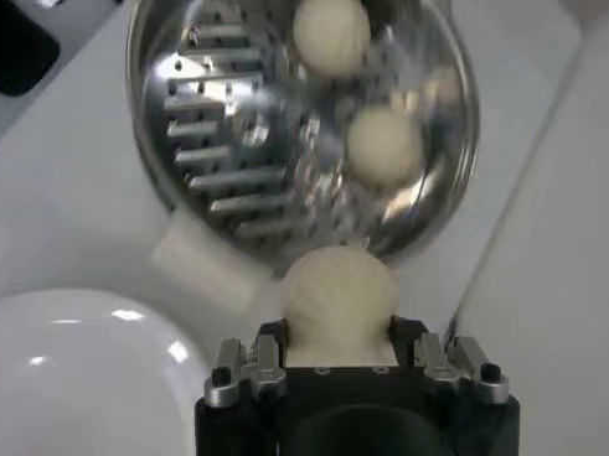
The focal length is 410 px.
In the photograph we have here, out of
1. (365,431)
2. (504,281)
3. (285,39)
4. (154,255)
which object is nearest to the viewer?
(365,431)

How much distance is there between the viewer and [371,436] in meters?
0.12

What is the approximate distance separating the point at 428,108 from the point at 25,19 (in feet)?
2.87

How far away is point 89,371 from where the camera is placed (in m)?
0.44

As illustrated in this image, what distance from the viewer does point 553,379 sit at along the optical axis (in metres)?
0.39

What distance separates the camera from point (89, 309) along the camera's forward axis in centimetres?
43.8

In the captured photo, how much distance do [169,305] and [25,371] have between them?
0.496 feet

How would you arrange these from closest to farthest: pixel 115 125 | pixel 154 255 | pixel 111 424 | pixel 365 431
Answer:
1. pixel 365 431
2. pixel 154 255
3. pixel 111 424
4. pixel 115 125

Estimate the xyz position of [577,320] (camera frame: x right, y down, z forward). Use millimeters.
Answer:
(285, 96, 409)

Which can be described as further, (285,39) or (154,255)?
(285,39)

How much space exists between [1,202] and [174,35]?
263 millimetres

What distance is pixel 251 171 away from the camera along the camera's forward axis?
0.37 metres

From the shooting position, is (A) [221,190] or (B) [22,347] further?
(B) [22,347]

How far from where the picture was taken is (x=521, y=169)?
0.65m

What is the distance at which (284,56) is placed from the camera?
1.288 feet

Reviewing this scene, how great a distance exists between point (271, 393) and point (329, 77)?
13.04 inches

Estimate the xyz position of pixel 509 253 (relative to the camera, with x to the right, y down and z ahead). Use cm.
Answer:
(29.3, 3.6, 56.8)

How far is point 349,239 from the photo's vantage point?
15.48 inches

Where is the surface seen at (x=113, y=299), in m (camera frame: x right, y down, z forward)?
(-0.202, 0.076, 0.439)

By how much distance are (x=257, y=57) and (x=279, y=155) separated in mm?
94

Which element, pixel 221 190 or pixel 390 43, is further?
pixel 390 43

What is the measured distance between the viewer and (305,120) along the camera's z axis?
39.2 cm

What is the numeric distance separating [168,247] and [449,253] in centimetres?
43.1
